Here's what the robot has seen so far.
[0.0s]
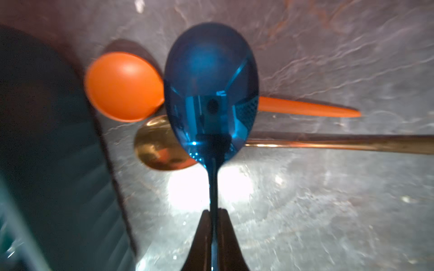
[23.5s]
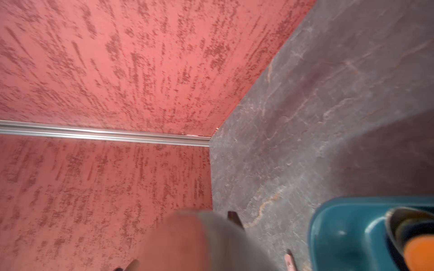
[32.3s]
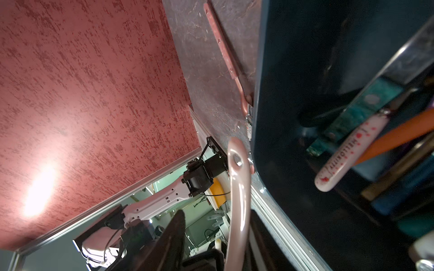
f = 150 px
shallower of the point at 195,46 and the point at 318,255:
the point at 318,255
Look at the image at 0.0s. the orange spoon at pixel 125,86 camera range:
10.3 cm
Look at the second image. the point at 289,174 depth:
26.1 cm
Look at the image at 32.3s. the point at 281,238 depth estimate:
38.6 cm
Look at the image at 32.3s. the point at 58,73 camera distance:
43.7 cm
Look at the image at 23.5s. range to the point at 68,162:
52.8 cm
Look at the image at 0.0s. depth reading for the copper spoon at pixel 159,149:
10.1 cm
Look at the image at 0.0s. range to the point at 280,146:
11.4 cm
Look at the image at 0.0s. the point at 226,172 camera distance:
12.4 cm
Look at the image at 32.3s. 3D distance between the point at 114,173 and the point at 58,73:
43.5 cm
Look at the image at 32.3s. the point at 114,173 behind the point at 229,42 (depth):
48.0 cm
